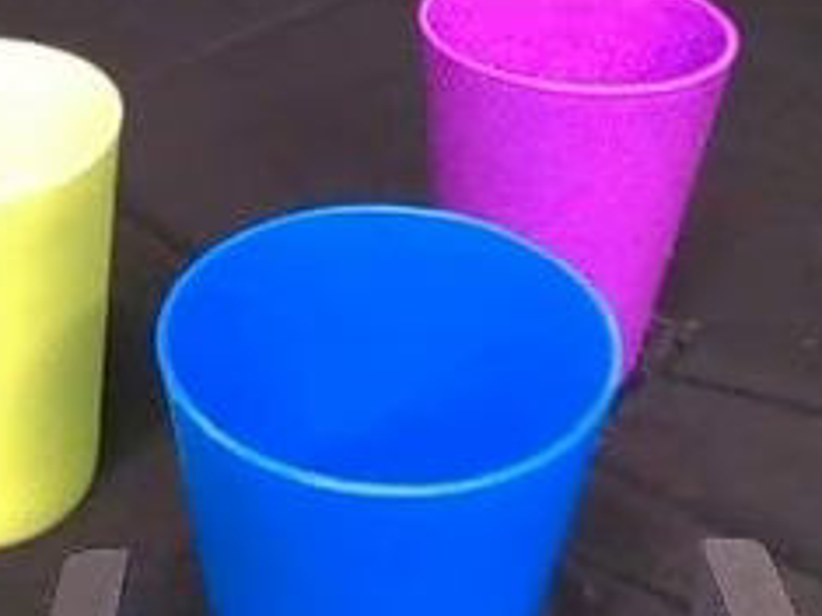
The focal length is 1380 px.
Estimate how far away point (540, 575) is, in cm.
19.1
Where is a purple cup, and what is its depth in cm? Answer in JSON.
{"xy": [575, 145], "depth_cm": 25.8}
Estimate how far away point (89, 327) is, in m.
0.24
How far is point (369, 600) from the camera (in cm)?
17.6
